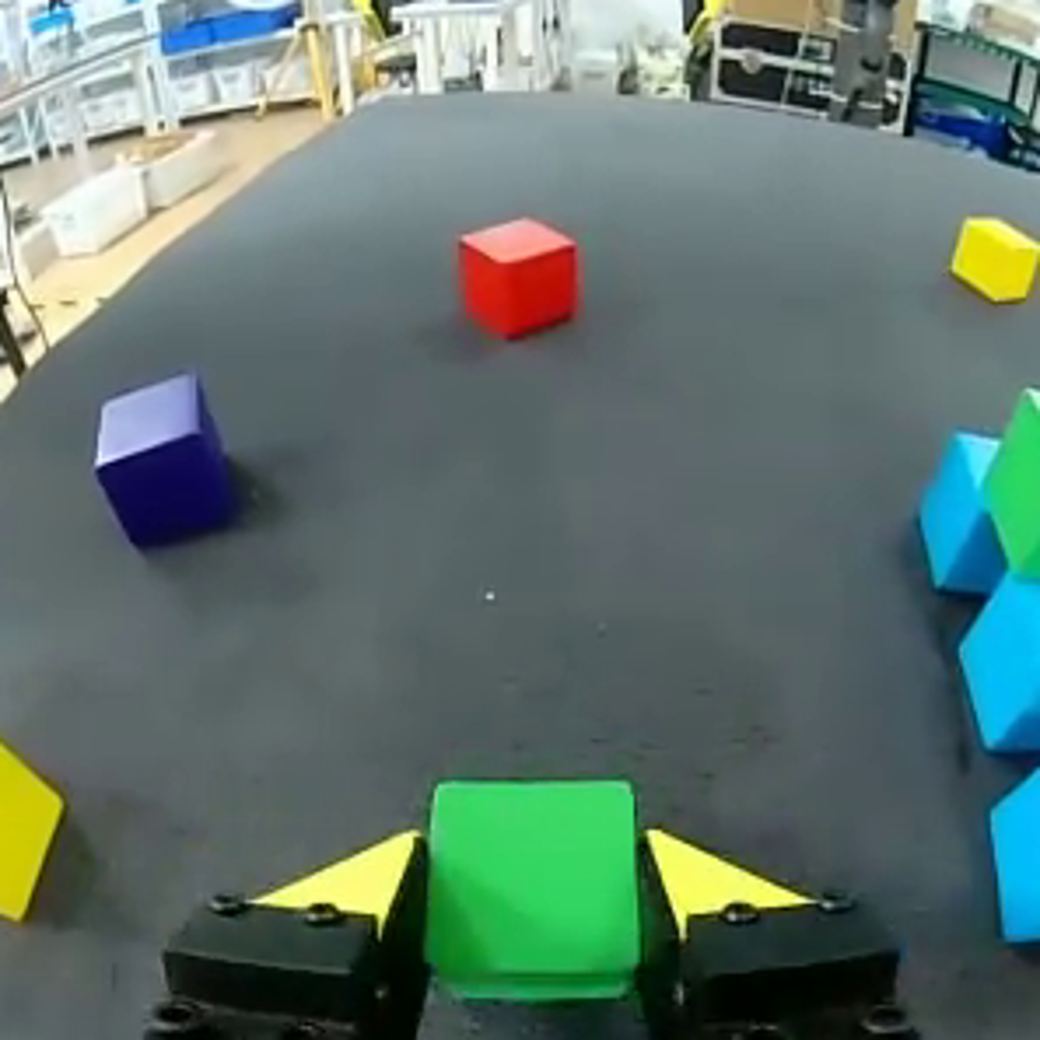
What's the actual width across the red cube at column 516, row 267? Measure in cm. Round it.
4

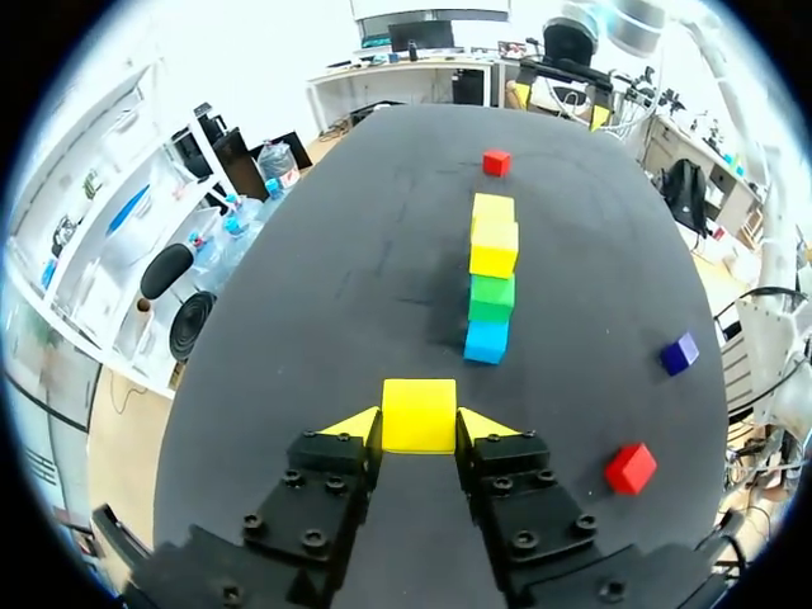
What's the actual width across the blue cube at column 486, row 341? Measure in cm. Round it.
3

